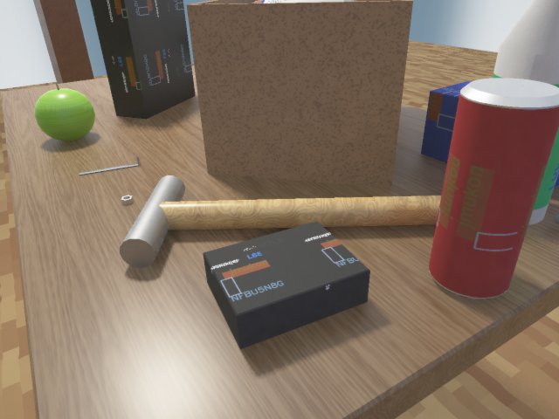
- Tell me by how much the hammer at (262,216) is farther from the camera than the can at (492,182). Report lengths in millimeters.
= 113
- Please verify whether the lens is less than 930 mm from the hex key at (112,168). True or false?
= True.
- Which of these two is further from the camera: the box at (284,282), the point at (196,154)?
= point at (196,154)
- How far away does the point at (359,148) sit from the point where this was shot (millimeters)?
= 411
